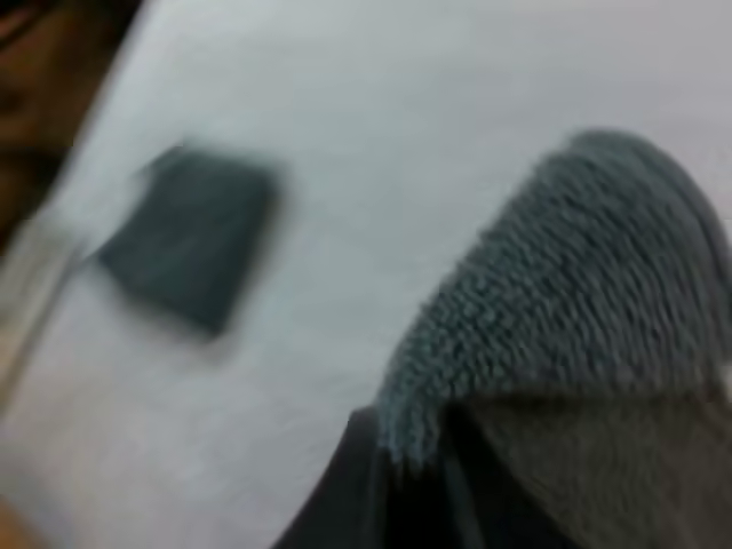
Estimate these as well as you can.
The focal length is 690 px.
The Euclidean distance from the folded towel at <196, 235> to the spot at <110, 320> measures 12.3 centimetres.
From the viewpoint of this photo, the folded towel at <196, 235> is 57.5 centimetres away.
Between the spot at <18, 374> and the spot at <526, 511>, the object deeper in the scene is the spot at <18, 374>.
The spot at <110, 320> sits 62.1 centimetres from the camera.
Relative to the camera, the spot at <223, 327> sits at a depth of 56.2 centimetres.
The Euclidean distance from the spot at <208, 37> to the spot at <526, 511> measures 67.8 centimetres.
